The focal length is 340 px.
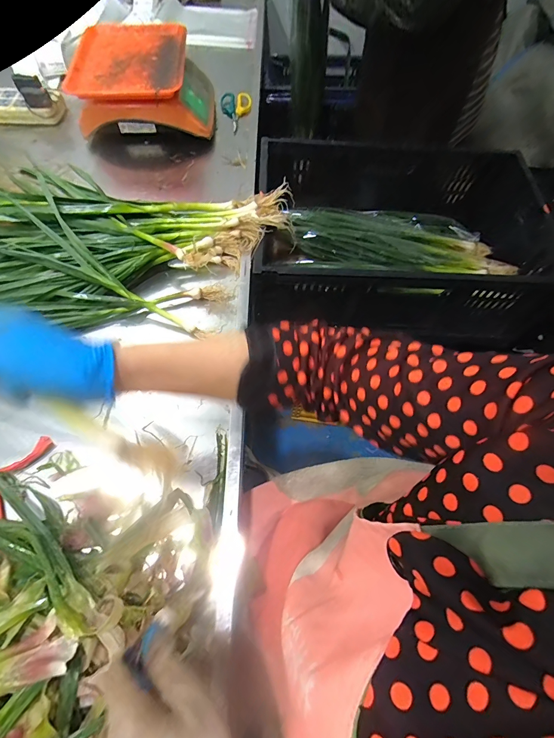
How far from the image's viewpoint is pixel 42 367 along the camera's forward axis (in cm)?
25.5

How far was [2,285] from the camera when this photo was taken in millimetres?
565

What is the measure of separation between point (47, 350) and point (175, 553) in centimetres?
30.8

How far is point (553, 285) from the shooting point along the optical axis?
630 mm

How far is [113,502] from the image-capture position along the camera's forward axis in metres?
0.46

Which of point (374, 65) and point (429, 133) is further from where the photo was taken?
point (429, 133)

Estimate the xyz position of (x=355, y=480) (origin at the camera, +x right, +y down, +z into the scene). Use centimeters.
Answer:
(12.4, 17.6, 54.5)

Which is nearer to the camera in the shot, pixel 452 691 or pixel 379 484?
pixel 452 691

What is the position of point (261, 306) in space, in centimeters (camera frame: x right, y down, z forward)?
(-3.2, -13.4, 73.4)

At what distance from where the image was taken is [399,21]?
608 mm

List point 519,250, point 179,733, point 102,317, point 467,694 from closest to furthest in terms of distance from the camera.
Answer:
point 467,694 → point 179,733 → point 102,317 → point 519,250

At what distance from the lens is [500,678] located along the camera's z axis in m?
0.14

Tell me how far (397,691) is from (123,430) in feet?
1.42

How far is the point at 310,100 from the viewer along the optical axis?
36.79 inches

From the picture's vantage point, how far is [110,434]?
1.062 feet

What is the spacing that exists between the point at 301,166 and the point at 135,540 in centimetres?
83.0

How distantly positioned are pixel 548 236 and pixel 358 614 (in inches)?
32.65

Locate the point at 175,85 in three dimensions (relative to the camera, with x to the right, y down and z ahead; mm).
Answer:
(-204, -572, 694)

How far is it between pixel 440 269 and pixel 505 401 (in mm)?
616

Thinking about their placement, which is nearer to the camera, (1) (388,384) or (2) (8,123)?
(1) (388,384)

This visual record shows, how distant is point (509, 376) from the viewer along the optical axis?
21.2 cm

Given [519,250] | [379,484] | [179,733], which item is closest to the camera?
[179,733]

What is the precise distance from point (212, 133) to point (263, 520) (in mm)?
848
